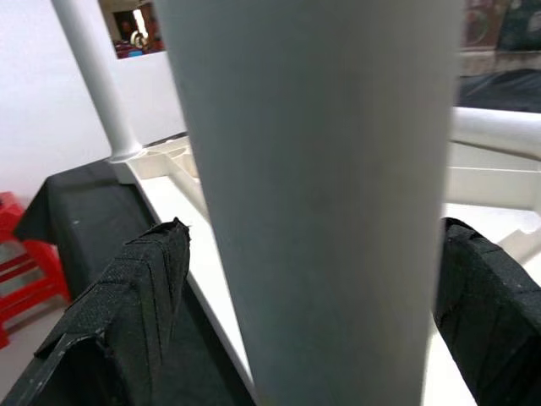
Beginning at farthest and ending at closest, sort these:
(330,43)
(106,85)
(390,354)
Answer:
(106,85) > (390,354) > (330,43)

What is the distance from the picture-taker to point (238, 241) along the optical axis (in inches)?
2.51

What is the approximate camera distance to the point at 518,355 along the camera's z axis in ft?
0.205

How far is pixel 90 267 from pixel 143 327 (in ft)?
0.983

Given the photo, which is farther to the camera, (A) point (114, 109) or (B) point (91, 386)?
(A) point (114, 109)

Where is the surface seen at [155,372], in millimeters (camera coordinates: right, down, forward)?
(-24, 36, 72)

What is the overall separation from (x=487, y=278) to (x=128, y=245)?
8.2 centimetres

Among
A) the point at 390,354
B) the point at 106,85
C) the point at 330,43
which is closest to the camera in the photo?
the point at 330,43

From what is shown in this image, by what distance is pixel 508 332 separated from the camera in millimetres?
65

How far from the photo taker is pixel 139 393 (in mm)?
65

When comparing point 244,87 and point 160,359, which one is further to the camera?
point 160,359

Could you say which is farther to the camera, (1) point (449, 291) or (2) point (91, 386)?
(1) point (449, 291)

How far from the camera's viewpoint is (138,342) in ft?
0.220

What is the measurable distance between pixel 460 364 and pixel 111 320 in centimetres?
7.8

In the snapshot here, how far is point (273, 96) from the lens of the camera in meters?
0.045

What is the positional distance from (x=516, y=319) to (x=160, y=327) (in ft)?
0.233

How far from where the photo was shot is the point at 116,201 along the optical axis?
443mm

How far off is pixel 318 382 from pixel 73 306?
0.052 meters

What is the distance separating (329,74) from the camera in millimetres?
45

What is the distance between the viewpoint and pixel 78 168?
23.01 inches

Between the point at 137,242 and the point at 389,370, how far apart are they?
0.212 feet

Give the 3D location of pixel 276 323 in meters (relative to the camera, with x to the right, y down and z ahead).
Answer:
(0.001, 0.026, 0.071)

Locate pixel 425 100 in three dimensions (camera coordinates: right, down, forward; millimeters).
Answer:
(21, -14, 47)
